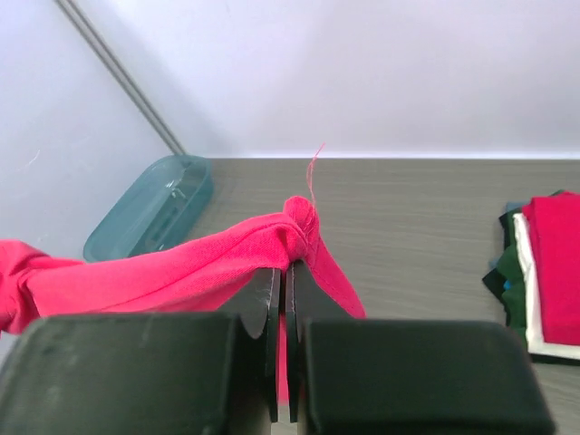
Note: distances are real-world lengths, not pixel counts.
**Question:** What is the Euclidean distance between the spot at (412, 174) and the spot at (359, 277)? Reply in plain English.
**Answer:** Measured point to point, the spot at (412, 174) and the spot at (359, 277) are 25.3 centimeters apart.

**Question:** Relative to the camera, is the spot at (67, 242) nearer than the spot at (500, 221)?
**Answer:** no

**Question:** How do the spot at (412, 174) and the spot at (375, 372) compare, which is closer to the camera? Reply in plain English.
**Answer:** Of the spot at (375, 372) and the spot at (412, 174), the one nearer the lens is the spot at (375, 372).

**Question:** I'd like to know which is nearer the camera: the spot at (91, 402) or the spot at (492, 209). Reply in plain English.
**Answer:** Of the spot at (492, 209) and the spot at (91, 402), the one nearer the lens is the spot at (91, 402).

